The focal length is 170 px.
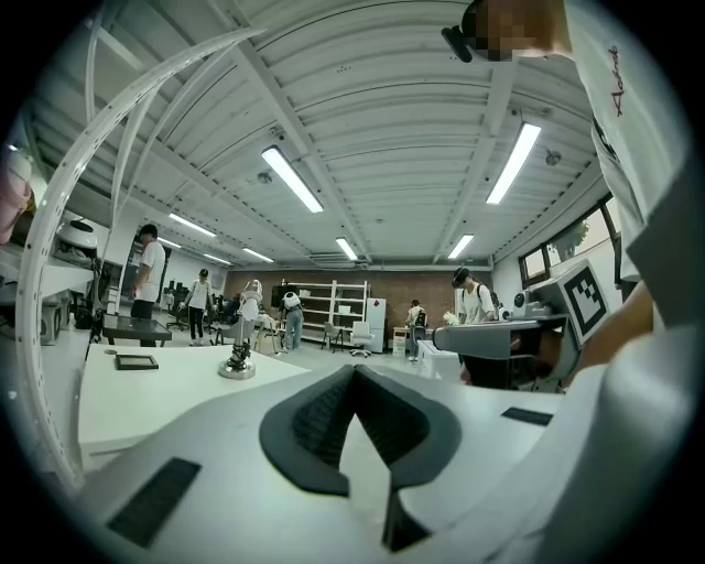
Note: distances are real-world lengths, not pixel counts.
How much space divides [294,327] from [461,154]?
439.7cm

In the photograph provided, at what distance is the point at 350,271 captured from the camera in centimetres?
539.5

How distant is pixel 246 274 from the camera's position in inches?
234.52

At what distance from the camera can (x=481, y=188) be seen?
6.265 ft

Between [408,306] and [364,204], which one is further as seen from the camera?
[408,306]

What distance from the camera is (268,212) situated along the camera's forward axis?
311.5 cm

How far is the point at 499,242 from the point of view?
3.33m

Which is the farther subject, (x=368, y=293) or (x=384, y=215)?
(x=368, y=293)

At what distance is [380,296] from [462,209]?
333.4cm

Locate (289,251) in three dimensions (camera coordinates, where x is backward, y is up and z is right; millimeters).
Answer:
(-5361, 939, -2056)

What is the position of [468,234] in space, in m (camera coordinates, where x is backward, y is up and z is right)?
(-2.629, 0.839, 2.178)

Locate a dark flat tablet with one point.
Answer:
[138, 362]

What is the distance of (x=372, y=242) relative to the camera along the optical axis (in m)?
4.27

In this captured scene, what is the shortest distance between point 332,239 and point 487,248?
425.9 centimetres

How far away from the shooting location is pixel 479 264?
431.5cm

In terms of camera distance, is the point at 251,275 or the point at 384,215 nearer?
the point at 384,215

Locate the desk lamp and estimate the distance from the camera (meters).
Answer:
[239, 358], 0.540 meters

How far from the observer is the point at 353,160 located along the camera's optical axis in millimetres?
1835

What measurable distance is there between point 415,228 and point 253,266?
5.79 m
